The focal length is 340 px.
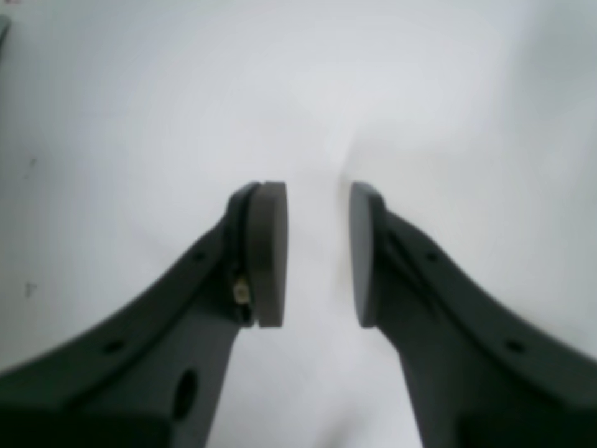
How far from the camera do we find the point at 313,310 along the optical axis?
175 millimetres

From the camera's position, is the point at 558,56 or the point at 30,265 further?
the point at 30,265

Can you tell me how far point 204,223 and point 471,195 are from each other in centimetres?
15.6

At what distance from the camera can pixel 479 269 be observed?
142 millimetres

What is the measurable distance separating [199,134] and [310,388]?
174 mm

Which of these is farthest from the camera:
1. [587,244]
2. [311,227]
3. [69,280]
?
[69,280]

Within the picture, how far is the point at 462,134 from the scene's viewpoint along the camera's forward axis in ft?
0.504

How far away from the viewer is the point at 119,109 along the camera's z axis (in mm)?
289

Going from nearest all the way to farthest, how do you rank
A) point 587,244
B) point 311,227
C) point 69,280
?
point 587,244 < point 311,227 < point 69,280

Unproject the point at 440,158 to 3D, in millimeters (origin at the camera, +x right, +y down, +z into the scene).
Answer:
(67, -31, 157)

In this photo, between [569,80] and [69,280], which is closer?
[569,80]

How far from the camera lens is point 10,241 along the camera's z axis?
0.344m

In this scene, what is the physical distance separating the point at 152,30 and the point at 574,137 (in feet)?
0.990

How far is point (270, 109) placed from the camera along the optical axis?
0.210m

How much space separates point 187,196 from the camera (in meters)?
0.235

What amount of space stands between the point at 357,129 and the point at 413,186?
4.4cm

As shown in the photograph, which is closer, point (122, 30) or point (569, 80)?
point (569, 80)

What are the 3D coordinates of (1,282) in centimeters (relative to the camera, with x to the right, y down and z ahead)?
(-28.4, 5.6, 34.0)

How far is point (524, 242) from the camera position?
135mm

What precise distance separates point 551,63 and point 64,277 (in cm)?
35.4

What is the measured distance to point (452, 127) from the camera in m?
0.156

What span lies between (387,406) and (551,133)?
137 mm

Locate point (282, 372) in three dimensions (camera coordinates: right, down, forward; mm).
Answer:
(-8, 77, 178)
